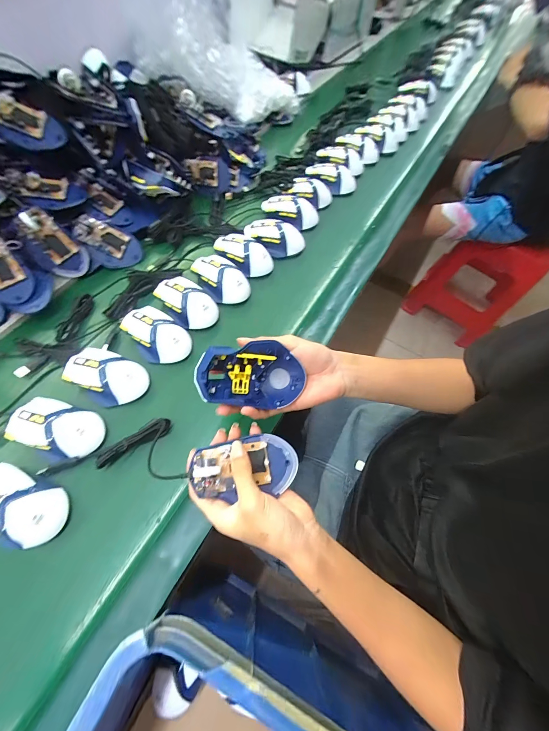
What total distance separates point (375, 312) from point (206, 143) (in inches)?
47.40

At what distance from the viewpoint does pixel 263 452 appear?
12.23 inches

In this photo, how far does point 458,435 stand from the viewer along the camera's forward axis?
36.8 cm

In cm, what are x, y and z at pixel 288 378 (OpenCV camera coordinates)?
(1.7, 1.6, 34.0)

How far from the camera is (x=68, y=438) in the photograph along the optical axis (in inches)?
14.18

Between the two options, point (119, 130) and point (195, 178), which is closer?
point (119, 130)

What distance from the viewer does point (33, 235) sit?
17.74 inches

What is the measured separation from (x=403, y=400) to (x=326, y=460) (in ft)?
0.582

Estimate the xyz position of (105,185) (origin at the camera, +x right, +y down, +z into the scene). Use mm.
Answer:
(-315, -337, 523)

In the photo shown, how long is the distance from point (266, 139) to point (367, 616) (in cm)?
97.5

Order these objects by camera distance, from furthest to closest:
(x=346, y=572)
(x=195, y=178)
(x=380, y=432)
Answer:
(x=195, y=178)
(x=380, y=432)
(x=346, y=572)

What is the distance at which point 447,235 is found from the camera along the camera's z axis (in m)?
0.992

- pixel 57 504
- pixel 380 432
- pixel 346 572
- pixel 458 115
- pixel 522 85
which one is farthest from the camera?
pixel 458 115

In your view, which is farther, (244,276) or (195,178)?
(195,178)

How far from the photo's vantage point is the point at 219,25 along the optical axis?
0.651 metres

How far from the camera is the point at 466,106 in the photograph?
0.855 metres

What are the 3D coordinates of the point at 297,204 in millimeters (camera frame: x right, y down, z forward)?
(47, -330, 574)

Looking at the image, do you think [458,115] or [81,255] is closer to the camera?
[81,255]

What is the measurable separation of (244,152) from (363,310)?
3.444 feet

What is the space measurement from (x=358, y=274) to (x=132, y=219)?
452mm

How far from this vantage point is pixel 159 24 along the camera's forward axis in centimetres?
55.8

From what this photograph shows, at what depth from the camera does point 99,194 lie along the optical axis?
519 millimetres

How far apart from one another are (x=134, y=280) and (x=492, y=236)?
3.738 ft
